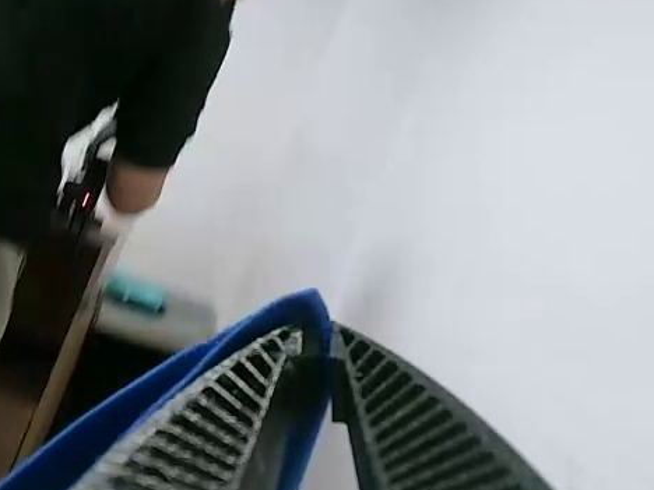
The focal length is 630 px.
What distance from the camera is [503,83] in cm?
103.2

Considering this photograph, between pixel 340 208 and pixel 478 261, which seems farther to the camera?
pixel 340 208

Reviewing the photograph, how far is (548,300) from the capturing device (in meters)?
0.788

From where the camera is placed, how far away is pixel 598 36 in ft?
2.834

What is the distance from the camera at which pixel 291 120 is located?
5.685 ft

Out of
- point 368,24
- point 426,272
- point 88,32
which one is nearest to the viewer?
point 88,32

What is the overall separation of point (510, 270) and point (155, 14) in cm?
55.6

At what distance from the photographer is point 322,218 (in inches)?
58.47

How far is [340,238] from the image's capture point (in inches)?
54.55

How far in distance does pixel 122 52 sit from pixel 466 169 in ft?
1.902

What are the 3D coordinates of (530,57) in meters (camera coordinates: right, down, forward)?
(0.324, -0.298, 0.991)

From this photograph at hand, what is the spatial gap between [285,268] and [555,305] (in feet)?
2.851

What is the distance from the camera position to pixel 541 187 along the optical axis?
2.855 feet

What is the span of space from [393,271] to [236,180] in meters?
0.720

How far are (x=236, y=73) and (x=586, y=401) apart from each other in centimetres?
131.2

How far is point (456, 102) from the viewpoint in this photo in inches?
44.90

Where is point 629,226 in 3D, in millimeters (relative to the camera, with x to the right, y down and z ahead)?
(345, -21, 711)

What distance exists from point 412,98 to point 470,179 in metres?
0.331

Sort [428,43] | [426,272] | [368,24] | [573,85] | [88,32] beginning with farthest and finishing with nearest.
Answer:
[368,24] > [428,43] > [426,272] > [573,85] > [88,32]

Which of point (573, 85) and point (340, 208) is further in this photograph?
point (340, 208)

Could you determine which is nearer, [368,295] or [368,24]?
[368,295]

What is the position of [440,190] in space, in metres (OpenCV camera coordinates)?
(0.199, -0.095, 1.098)

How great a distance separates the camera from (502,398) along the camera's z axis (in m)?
0.810
